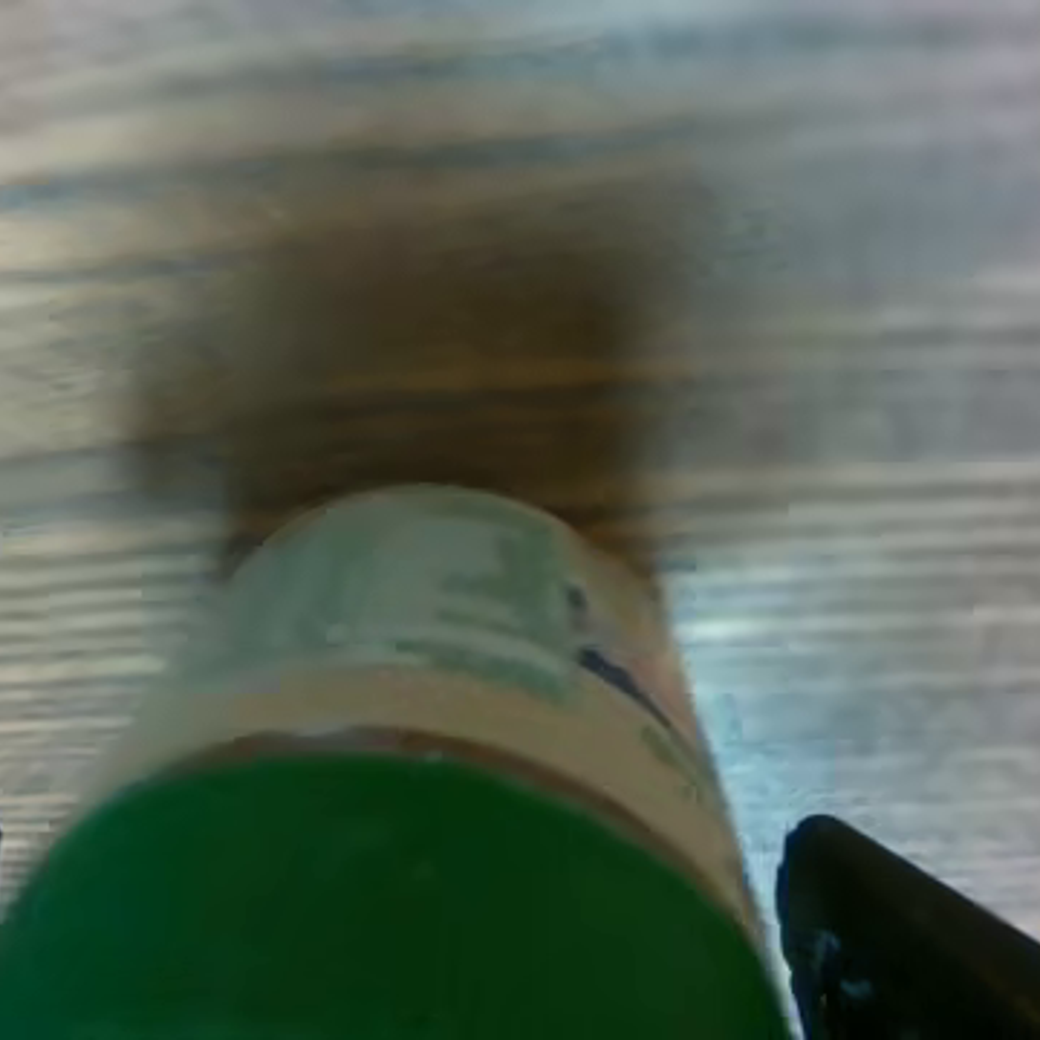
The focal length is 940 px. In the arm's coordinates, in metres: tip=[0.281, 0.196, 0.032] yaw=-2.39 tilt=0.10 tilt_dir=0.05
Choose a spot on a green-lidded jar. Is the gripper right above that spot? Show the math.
Green-lidded jar: pixel (397, 847)
Going straight down, the gripper lands at: (433, 659)
Gap right in the picture ≈ 0.002 m
Gap up in the picture ≈ 0.026 m (measured parallel to the ground, though from here the point appears below the landing spot)
Picture right, in the arm's axes = (cos(yaw), sin(yaw)) = (cos(-2.39), sin(-2.39)) = (-0.731, -0.683)
Picture up, in the arm's axes = (-sin(yaw), cos(yaw)) = (0.683, -0.731)
Move = gap right × picture right + gap up × picture up = 0.002 × (-0.731, -0.683) + 0.026 × (0.683, -0.731) = (0.016, -0.020) m
Target = tip + move = (0.281, 0.196) + (0.016, -0.020) = (0.297, 0.176) m
Distance to move = √(0.016² + (-0.020)²) = 0.026 m
Lined up (within 0.02 m)? 0.026 ≥ 0.02, so no
